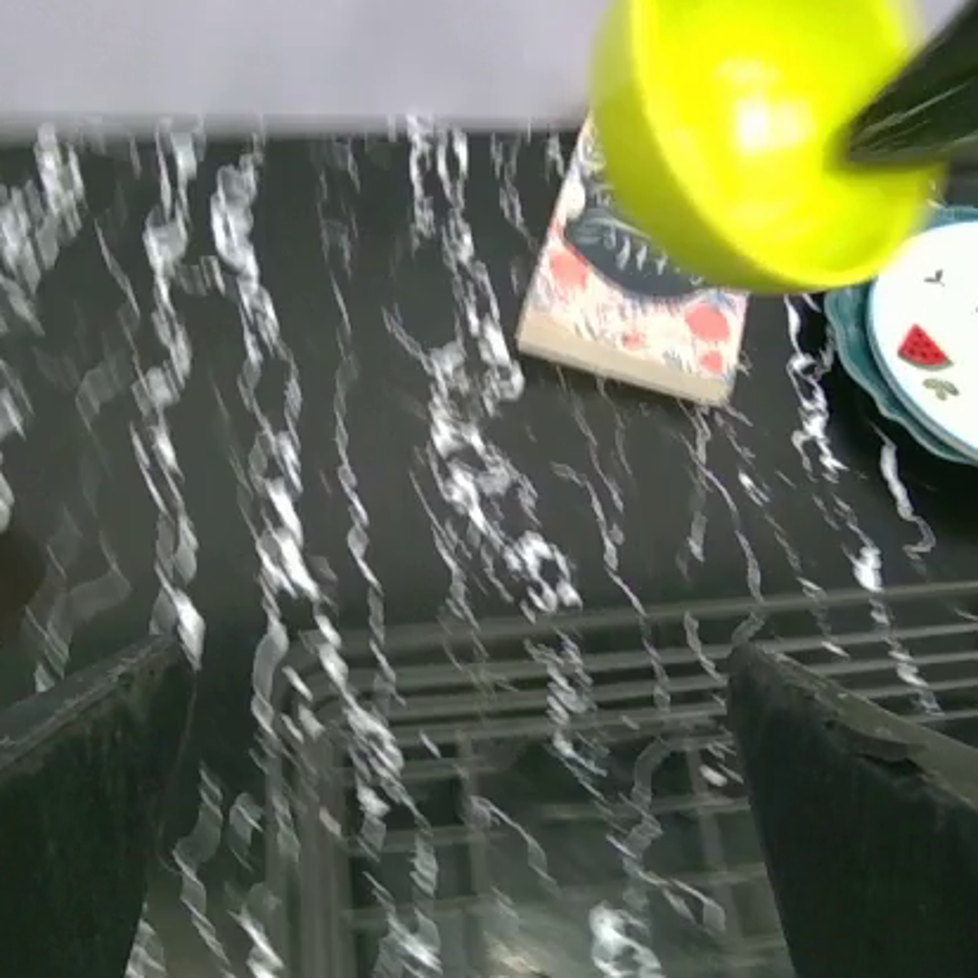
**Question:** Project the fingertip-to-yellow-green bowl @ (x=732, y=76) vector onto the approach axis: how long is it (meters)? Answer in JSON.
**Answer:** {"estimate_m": 0.220}

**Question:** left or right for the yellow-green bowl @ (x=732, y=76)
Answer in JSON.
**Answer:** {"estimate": "right"}

